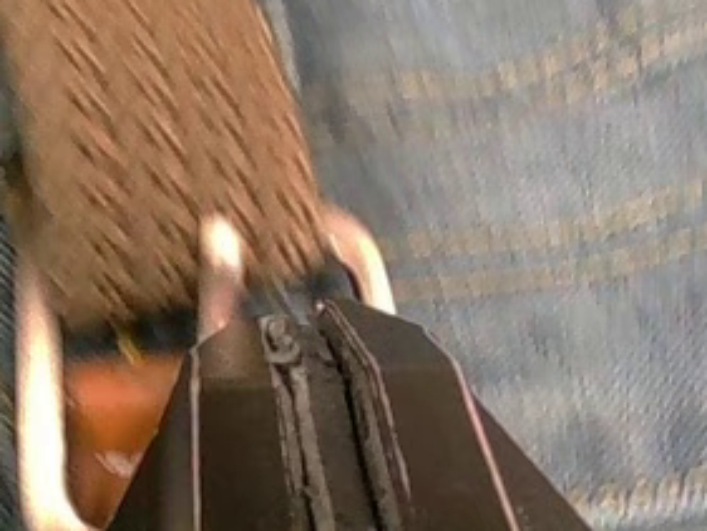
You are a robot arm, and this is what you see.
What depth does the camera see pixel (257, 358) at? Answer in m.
0.079 m
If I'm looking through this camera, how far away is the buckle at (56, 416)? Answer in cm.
9.5 cm
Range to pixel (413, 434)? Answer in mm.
70 mm
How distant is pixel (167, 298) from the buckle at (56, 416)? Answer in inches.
0.6 in
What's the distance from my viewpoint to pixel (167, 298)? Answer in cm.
10.0 cm
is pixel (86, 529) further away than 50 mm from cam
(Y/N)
Y
